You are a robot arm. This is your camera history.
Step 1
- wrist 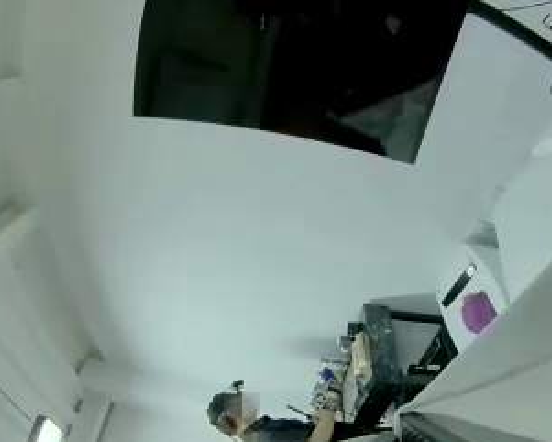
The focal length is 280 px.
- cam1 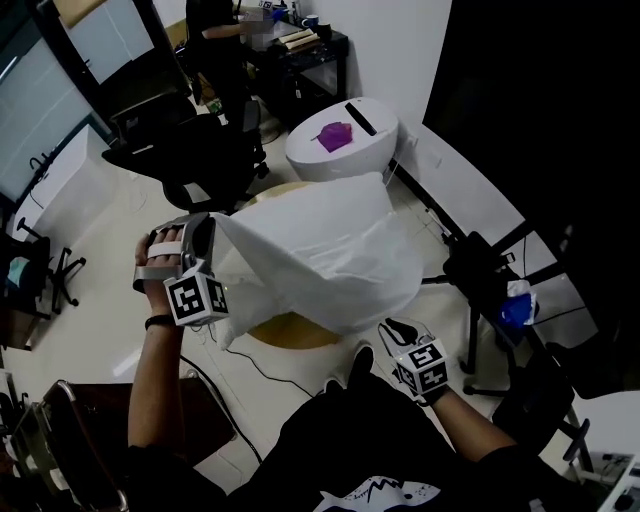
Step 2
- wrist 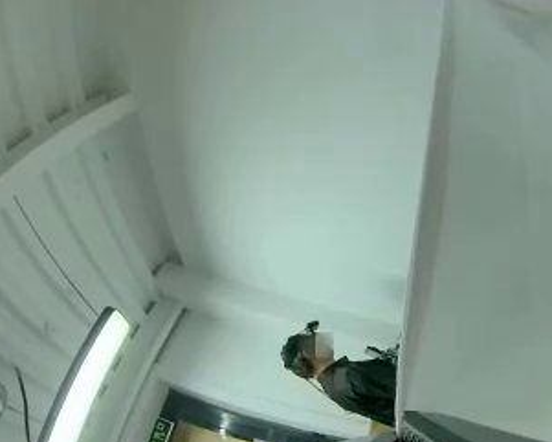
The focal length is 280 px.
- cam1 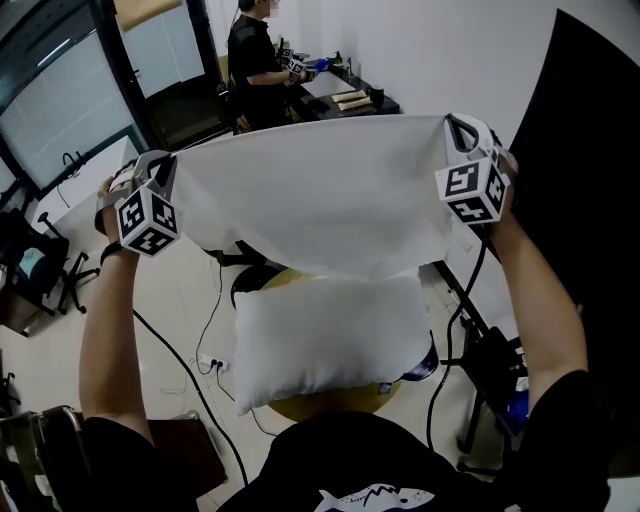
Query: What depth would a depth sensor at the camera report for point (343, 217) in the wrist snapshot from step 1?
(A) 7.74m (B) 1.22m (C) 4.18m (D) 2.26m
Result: B
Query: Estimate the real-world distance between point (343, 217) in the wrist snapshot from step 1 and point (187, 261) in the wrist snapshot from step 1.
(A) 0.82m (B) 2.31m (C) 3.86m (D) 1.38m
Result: A
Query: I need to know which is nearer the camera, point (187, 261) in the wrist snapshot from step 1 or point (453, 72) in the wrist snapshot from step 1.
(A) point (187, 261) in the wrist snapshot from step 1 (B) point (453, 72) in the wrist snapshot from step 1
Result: B
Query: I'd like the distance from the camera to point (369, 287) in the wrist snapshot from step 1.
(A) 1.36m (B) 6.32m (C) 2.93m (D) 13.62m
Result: A
